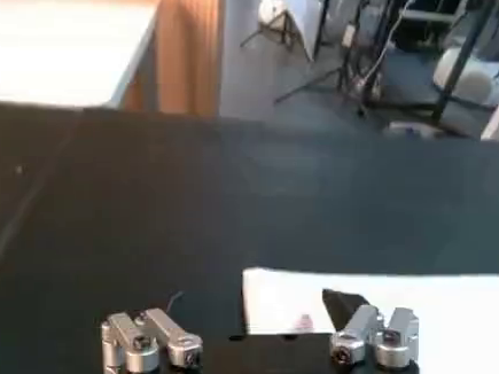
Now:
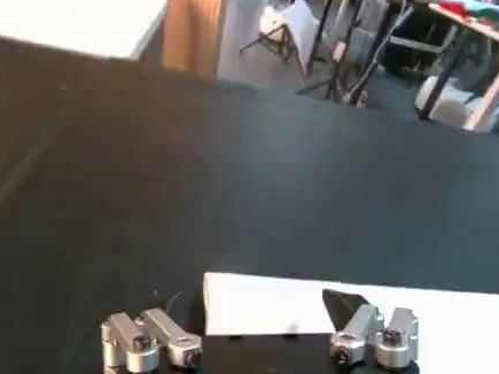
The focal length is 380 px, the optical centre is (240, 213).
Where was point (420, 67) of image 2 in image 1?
[433, 38]
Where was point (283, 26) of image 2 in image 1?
[285, 13]
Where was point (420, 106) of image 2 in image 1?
[440, 83]
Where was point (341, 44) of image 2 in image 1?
[350, 27]
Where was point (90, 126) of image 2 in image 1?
[52, 228]
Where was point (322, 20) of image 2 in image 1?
[326, 1]
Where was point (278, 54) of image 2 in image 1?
[281, 44]
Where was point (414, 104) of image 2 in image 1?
[433, 81]
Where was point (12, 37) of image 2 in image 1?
out of view
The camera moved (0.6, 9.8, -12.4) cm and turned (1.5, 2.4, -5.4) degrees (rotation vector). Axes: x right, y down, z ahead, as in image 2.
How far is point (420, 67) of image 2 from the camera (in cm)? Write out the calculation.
Same point in image 1: (433, 38)
Lens distortion: small
With the camera's turn undone = (433, 38) rotated by (-1.5, -2.4, 5.4) degrees = (426, 71)
Parallax in x = 426 - 420 = 6 px, too small to triangulate
Depth ≈ 380.1 cm
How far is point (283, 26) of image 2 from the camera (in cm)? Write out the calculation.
Same point in image 1: (285, 13)
Lens distortion: small
With the camera's turn undone = (285, 13) rotated by (-1.5, -2.4, 5.4) degrees = (286, 31)
Parallax in y = 31 - 26 = 5 px, too small to triangulate
Depth ≈ 323.0 cm
